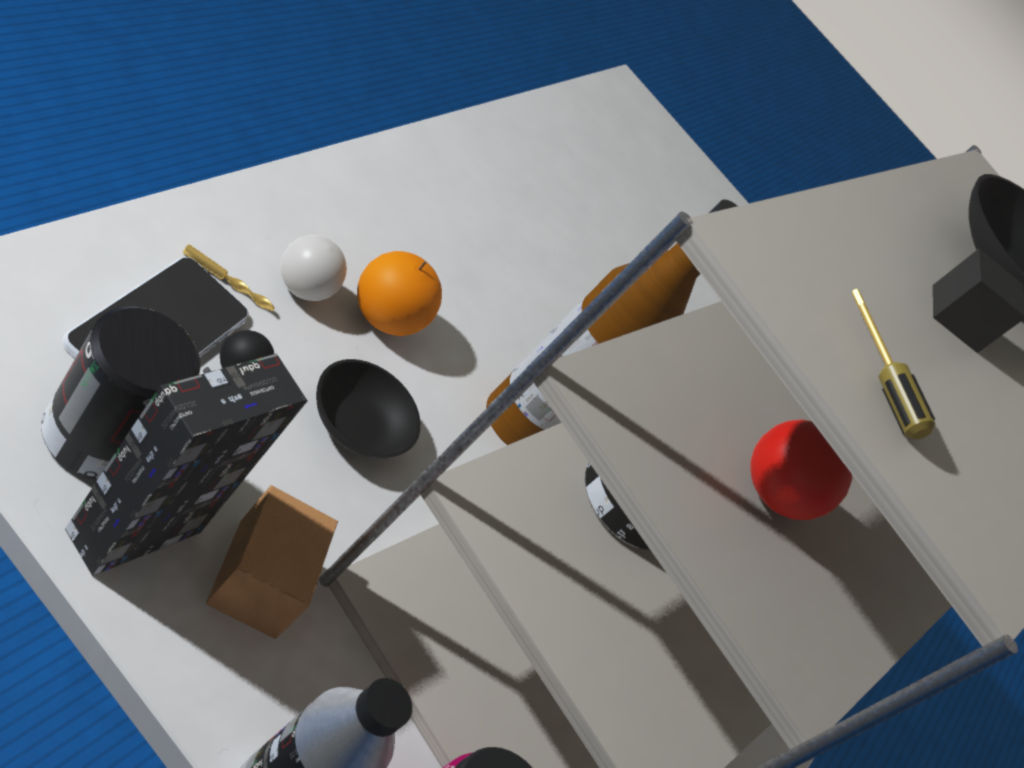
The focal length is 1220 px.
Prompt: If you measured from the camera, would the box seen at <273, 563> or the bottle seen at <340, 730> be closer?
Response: the bottle

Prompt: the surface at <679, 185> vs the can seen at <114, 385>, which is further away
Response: the surface at <679, 185>

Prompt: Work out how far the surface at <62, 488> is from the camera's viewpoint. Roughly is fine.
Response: 83 cm

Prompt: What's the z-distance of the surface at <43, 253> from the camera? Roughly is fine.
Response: 94 cm

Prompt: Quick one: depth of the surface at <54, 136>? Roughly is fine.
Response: 229 cm

